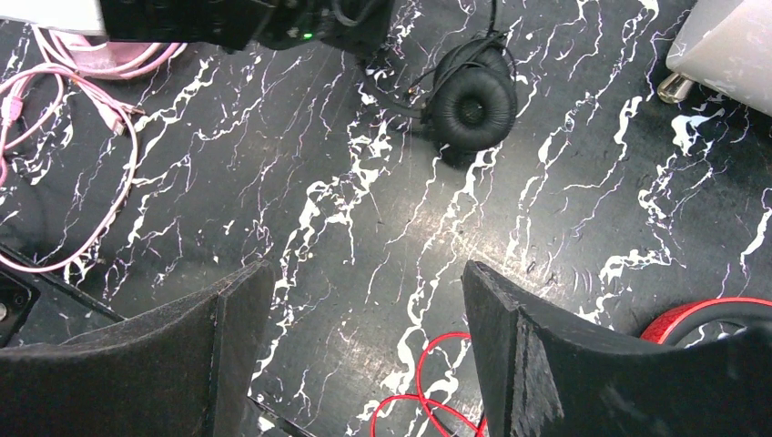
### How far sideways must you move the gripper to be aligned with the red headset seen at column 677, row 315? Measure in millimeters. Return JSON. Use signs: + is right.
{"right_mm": 240}

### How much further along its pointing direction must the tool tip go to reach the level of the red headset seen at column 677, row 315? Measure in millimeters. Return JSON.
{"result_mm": 57}

